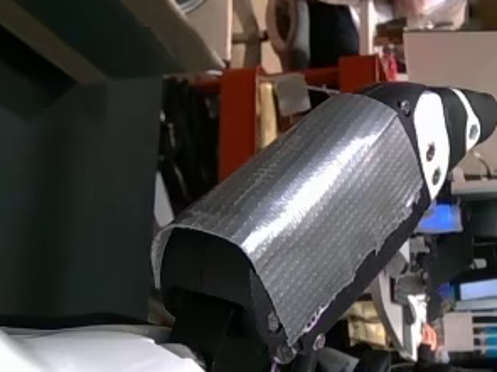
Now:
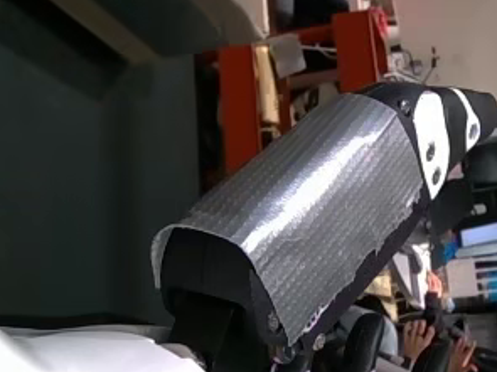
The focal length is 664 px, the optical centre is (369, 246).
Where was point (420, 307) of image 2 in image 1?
[412, 359]
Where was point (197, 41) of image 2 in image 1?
[152, 63]
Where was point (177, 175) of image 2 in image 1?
[124, 208]
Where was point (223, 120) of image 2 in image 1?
[219, 154]
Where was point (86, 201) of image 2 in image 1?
out of view
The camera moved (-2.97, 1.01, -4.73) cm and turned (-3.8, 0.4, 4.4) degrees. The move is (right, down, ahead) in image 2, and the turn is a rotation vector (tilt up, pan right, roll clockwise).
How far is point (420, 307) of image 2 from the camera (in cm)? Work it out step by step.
Same point in image 1: (412, 359)
Lens distortion: small
With the camera's turn undone = (412, 359) rotated by (3.8, -0.4, -4.4) degrees = (414, 311)
Parallax in x = 414 - 420 = -6 px, too small to triangulate
Estimated depth ~ 262.0 cm
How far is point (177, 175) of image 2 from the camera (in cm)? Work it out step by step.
Same point in image 1: (124, 208)
Lens distortion: small
With the camera's turn undone = (124, 208) rotated by (3.8, -0.4, -4.4) degrees = (114, 183)
Parallax in x = 114 - 177 = -63 px
Pixels from centre = 114 - 369 = -255 px
Depth = (focal length * move right - pixels from centre * move ahead) / parallax = (664 * (-2.97) - (-255) * (-4.73)) / (-63) = (-1972.08 - 1206.15) / (-63) = -3178.23 / (-63) = 50.4 cm
